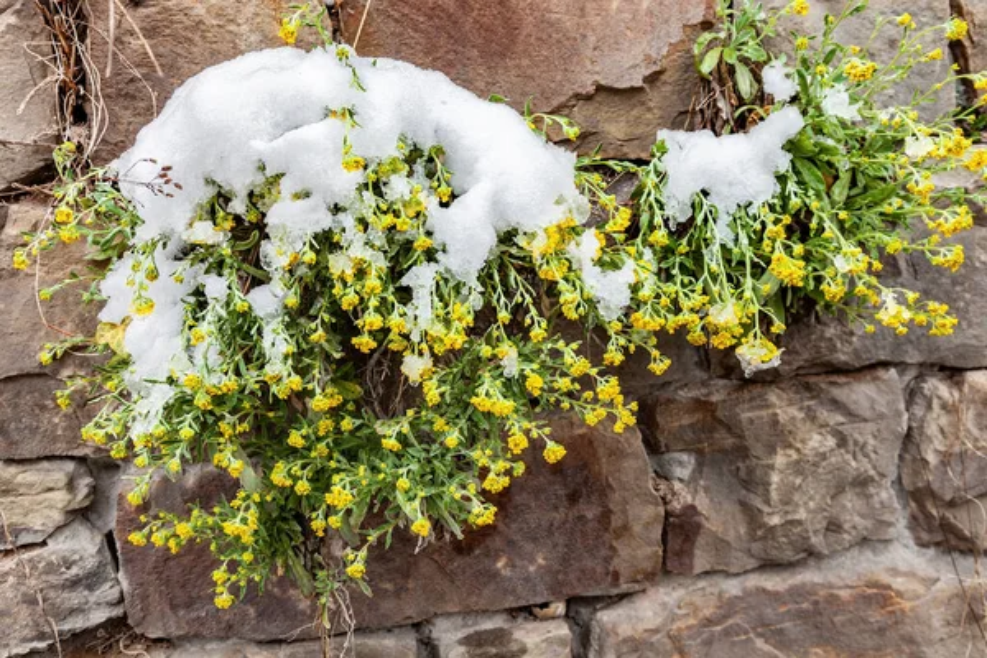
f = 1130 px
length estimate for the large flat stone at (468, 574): 0.400 m
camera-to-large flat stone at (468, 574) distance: 0.838 m
